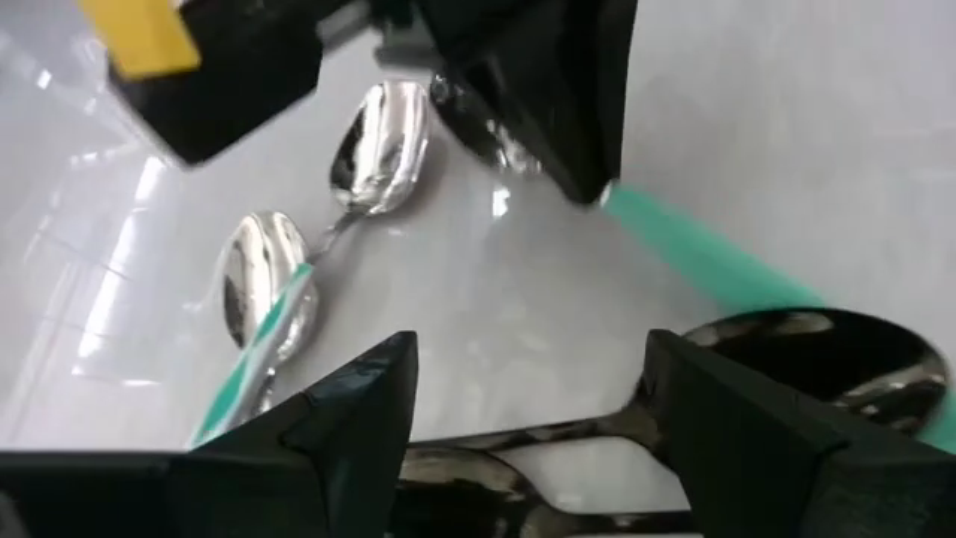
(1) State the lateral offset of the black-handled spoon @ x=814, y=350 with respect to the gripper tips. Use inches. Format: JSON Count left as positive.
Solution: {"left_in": -2.8}
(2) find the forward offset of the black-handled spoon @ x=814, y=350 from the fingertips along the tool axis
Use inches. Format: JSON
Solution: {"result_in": 0.3}
